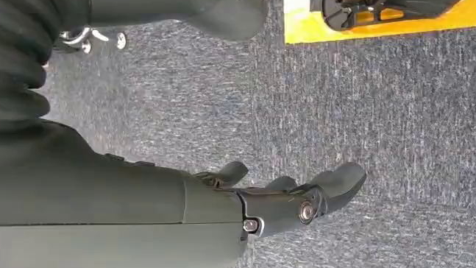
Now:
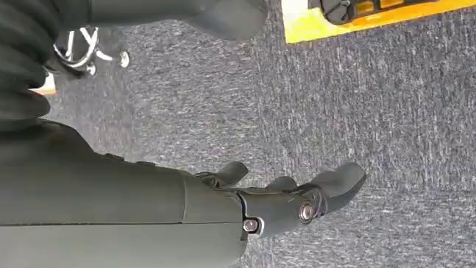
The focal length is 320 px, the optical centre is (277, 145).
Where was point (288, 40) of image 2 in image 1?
[286, 40]
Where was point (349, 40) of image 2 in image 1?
[347, 47]
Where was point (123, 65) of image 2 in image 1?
[120, 47]
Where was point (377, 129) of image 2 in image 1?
[365, 137]
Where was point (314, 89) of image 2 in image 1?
[308, 91]
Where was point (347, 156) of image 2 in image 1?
[334, 160]
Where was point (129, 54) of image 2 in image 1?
[126, 36]
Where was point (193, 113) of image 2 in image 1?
[186, 103]
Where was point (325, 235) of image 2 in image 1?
[306, 235]
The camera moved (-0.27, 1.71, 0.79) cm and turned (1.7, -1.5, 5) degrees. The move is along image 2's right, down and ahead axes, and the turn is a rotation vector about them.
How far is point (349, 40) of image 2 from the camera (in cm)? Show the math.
Same point in image 1: (347, 47)
Lens distortion: small
Without the rotation = (347, 47) rotated by (-1.7, 1.5, -5) degrees = (347, 51)
Parallax in y = 51 - 40 = 11 px
Pixels from centre = 51 - 145 = -94 px
Depth = (focal length · move down - pixels from centre · move ahead) / parallax = (320 · 1.71 - (-94) · 0.79) / 11 = (547.2 - (-74.26)) / 11 = 621.46 / 11 = 56.5 cm
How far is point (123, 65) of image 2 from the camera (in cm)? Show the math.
Same point in image 1: (120, 47)
Lens distortion: small
Without the rotation = (120, 47) rotated by (-1.7, 1.5, -5) degrees = (124, 72)
Parallax in y = 72 - 65 = 7 px, too small to triangulate
Estimated depth ≈ 93.1 cm
